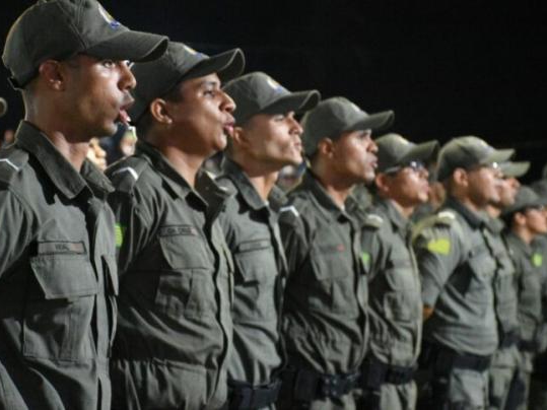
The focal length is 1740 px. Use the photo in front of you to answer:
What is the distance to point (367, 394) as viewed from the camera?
8.40 m

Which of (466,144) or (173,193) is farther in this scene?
(466,144)

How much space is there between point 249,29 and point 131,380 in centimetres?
264

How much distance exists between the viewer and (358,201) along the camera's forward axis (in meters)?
9.39

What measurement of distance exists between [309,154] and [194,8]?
219cm

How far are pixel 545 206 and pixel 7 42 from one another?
1019 centimetres

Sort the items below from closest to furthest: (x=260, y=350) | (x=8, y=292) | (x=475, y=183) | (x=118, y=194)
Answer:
1. (x=8, y=292)
2. (x=118, y=194)
3. (x=260, y=350)
4. (x=475, y=183)

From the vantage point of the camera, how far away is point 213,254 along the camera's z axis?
5.51 meters

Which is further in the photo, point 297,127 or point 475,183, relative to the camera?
point 475,183

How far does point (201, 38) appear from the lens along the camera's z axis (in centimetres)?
658

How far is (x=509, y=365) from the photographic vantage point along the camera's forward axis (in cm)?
1099

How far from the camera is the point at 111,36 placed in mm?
4347

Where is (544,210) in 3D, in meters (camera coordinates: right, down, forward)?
(2.07, 0.04, 13.29)

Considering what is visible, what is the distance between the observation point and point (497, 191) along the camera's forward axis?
10.5 metres

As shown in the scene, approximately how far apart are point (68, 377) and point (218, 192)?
2.05 m

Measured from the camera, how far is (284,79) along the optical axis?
8642 millimetres

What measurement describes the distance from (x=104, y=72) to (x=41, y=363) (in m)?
0.86

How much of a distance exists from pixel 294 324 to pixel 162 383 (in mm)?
2178

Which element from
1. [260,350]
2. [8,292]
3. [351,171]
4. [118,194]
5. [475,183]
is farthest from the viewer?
[475,183]

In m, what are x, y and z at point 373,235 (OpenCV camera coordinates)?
(0.49, 0.15, 8.55)

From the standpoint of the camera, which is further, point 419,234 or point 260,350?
point 419,234

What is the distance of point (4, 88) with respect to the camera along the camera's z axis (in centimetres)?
732

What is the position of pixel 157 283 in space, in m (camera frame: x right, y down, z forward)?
(-0.35, 0.24, 5.24)
